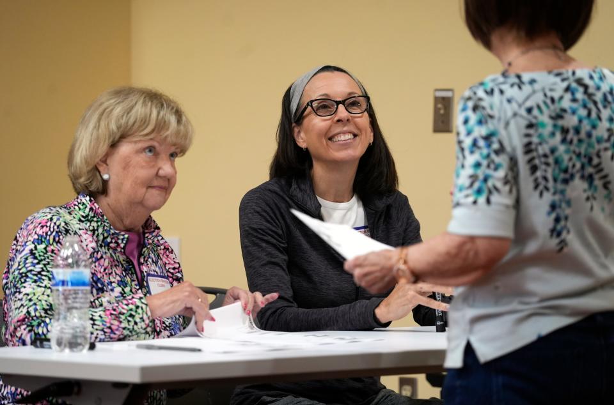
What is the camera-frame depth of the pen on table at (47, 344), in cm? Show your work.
Opposite edges: (31, 342), (95, 346)
Actual span across the view ≈ 11.5 cm
Span in the image = √((95 - 31)² + (346 - 342)²) = 64 px
Focal length ≈ 1520 px
Depth = focal length × actual span / span in the image = 1520 × 11.5 / 64 = 273.1 cm
